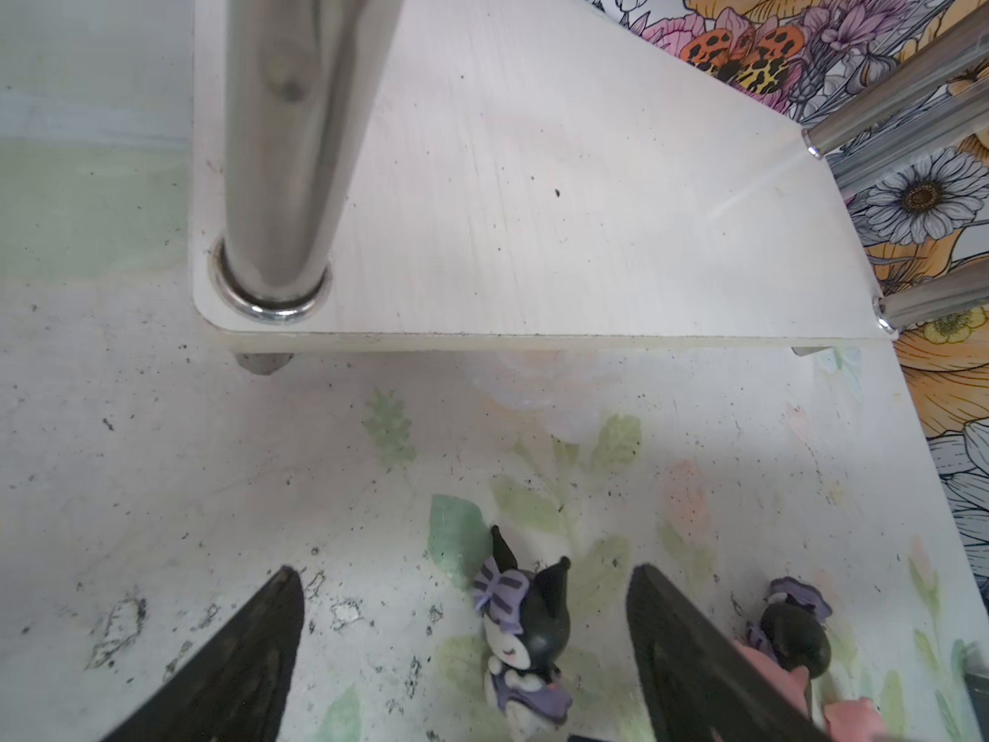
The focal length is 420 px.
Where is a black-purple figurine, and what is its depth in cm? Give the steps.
Location: (519, 598)
Edge pixels: (485, 634), (569, 633)
Apparent size = sqrt((569 - 485)**2 + (634 - 633)**2) = 84 px
Physical size ~ 3.3 cm
Depth = focal length * physical size / apparent size = 420 * 3.3 / 84 = 16.5 cm
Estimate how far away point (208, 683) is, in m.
0.064
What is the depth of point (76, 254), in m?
0.153
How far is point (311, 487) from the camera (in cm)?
16.7
